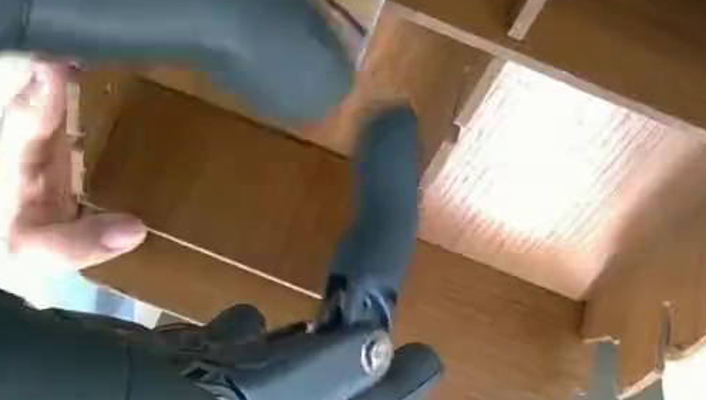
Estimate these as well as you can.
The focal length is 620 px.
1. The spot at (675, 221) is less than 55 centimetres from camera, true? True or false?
true
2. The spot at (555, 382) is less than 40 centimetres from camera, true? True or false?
true
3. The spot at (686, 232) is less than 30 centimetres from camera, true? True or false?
true
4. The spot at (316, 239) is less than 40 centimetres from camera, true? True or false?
true
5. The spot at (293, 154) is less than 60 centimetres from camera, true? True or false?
true
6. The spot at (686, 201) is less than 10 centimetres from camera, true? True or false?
false
